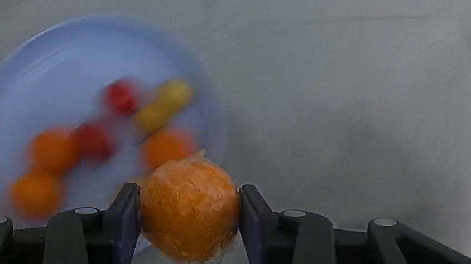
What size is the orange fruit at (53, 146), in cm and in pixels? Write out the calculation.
Actual size ≈ 3.4 cm
Edge pixels: (53, 127), (53, 172)
Apparent size = 172 − 127 = 45 px
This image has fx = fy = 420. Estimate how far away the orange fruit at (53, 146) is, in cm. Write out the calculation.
Distance = focal length × actual size ÷ apparent size = 420 × 3.4 ÷ 45 = 31.7 cm
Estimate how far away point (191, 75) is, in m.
0.326
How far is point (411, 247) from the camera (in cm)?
8.3
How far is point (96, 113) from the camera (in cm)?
32.9
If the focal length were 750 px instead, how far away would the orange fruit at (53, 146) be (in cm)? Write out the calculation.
Distance = focal length × actual size ÷ apparent size = 750 × 3.4 ÷ 45 = 56.7 cm
